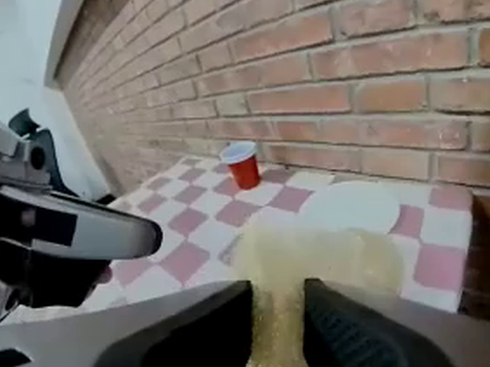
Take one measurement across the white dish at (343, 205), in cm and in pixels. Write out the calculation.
Actual size: about 15.3 cm
Opposite edges: (306, 203), (399, 209)
Apparent size = sqrt((399 - 306)^2 + (209 - 203)^2) = 93 px
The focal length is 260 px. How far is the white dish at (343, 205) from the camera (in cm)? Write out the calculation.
Distance = focal length * actual size / apparent size = 260 * 15.3 / 93 = 42.8 cm
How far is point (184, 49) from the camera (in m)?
0.66
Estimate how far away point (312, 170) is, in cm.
56.1
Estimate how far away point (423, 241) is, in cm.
31.2
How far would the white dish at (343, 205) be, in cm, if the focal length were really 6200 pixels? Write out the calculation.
Distance = focal length * actual size / apparent size = 6200 * 15.3 / 93 = 1020.0 cm
